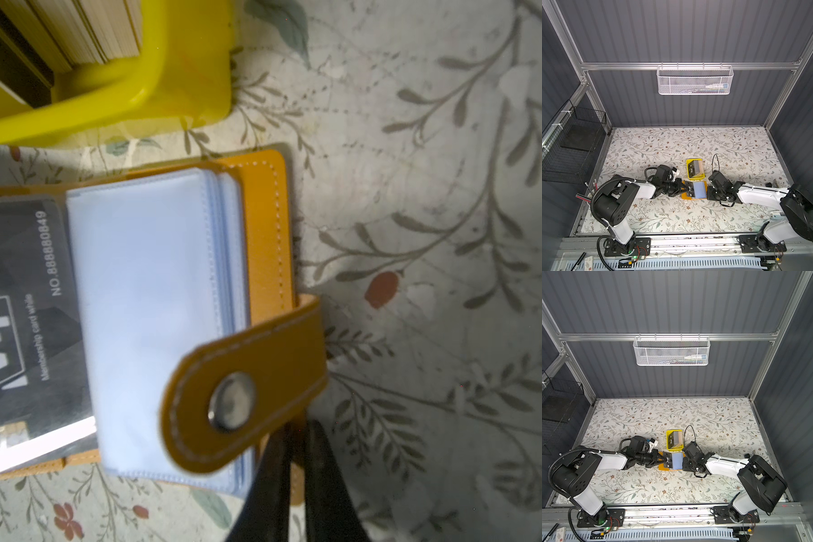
1. If I want the jaws centered on the open card holder at (x=267, y=226) vertically in the wrist view, how far up or down do I go? No need to be exact. Tell me briefly.
6 cm up relative to the gripper axis.
2. What's the forward offset of the open card holder at (x=267, y=226) from the fingertips along the tool axis? No need to be exact. Tell me briefly.
2 cm forward.
